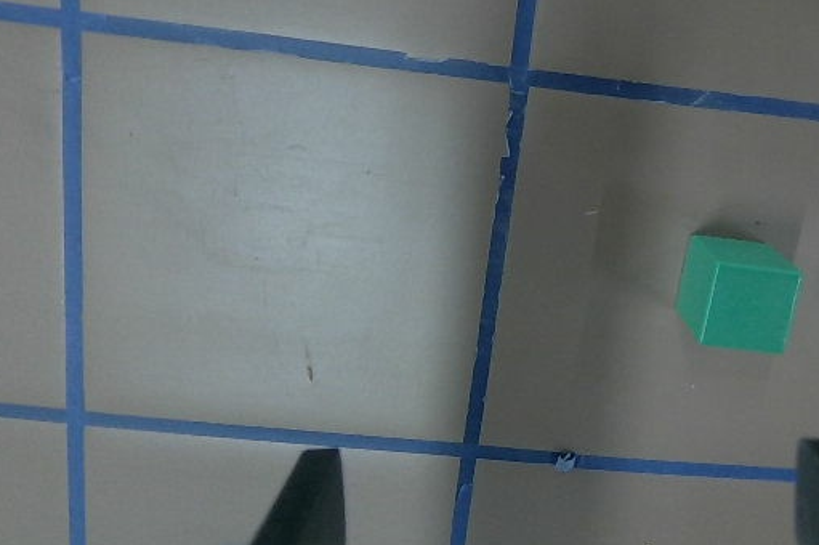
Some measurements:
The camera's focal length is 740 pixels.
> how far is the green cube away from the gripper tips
0.263 m
